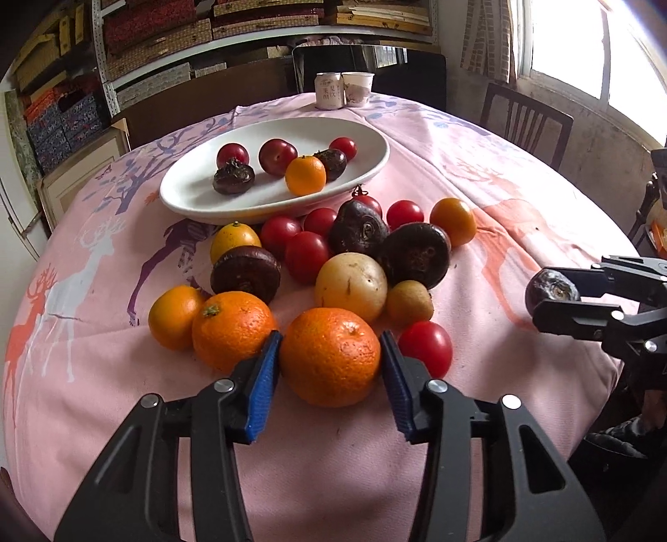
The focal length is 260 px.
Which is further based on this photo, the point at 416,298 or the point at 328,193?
the point at 328,193

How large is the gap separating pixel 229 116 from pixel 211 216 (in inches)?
20.67

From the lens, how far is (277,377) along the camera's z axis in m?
0.103

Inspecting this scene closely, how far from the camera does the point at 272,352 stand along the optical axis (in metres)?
0.099

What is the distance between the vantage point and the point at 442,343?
10.8 cm

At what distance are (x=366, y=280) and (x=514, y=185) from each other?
0.275m

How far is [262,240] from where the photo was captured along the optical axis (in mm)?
171

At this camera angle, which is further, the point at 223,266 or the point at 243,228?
the point at 243,228

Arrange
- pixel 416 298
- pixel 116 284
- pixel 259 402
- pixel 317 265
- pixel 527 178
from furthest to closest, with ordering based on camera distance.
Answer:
pixel 527 178 → pixel 116 284 → pixel 317 265 → pixel 416 298 → pixel 259 402

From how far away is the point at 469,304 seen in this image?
5.83 inches

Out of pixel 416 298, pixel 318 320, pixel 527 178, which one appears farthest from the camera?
pixel 527 178

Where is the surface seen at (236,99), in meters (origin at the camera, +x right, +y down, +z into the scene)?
(-0.447, -0.843, 0.965)

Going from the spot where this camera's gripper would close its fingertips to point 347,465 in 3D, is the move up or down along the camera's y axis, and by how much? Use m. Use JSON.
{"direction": "down", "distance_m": 0.050}

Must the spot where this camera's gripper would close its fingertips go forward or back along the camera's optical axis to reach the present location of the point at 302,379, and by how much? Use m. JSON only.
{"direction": "back", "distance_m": 0.036}

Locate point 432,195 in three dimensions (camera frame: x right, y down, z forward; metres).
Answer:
(0.102, -0.078, 0.233)

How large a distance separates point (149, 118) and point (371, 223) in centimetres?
131.9

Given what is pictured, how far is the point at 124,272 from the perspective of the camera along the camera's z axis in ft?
0.617

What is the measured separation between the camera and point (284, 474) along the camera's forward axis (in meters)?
0.089

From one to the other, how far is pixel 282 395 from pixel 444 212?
160mm

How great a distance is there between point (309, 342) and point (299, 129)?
338mm

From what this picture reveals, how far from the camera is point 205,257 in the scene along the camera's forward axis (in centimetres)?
19.1

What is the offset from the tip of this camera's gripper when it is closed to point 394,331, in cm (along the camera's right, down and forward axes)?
(3.6, -0.3, 0.8)

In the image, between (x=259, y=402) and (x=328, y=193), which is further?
(x=328, y=193)

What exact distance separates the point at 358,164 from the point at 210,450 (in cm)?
27.7

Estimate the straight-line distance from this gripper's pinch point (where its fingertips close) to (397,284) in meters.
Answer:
0.049

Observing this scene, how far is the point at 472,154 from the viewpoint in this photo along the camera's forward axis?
1.016ft

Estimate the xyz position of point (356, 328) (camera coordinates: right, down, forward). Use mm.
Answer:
(11, 22, 104)
